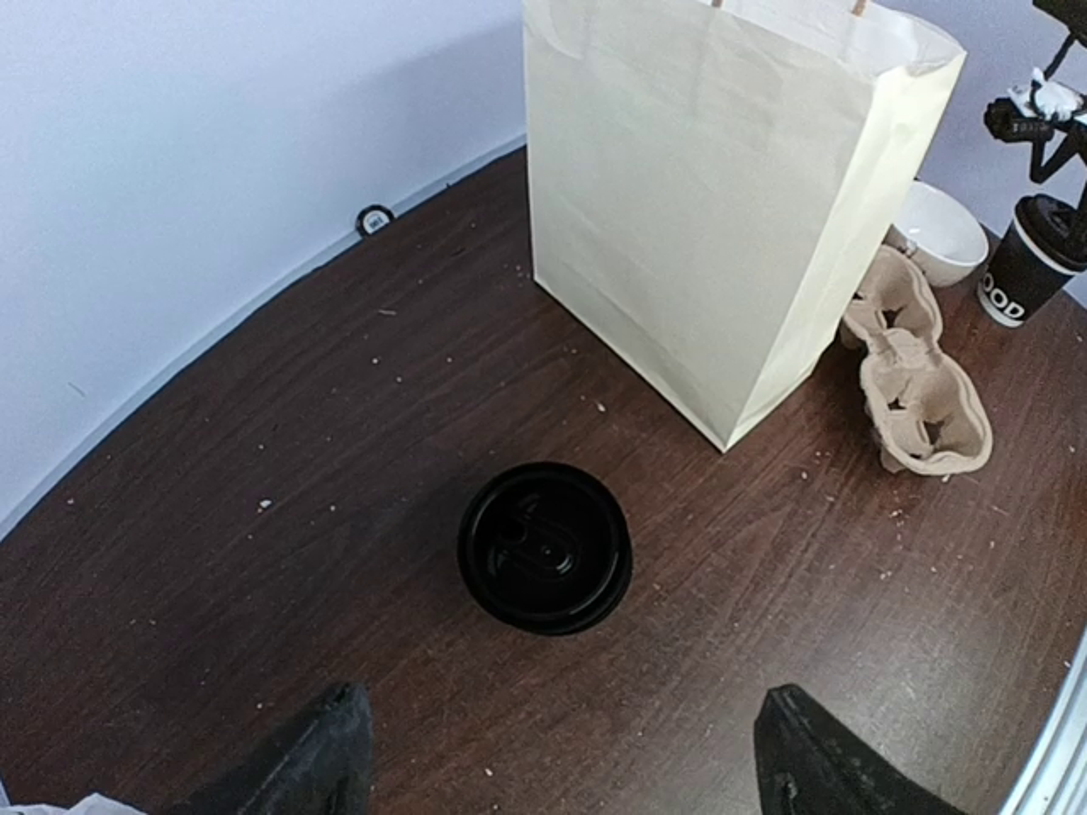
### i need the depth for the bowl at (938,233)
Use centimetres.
around 45.5 cm

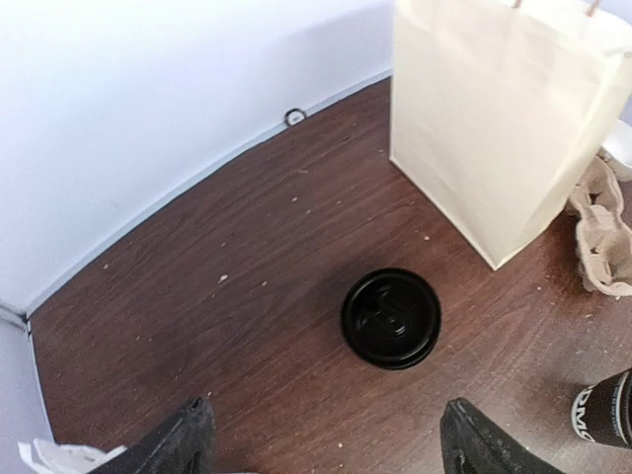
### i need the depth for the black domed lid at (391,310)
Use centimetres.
around 30.0 cm

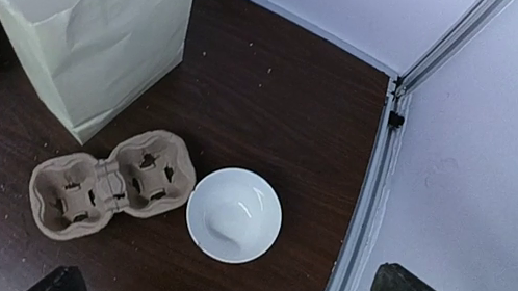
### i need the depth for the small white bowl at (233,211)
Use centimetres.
around 45.7 cm

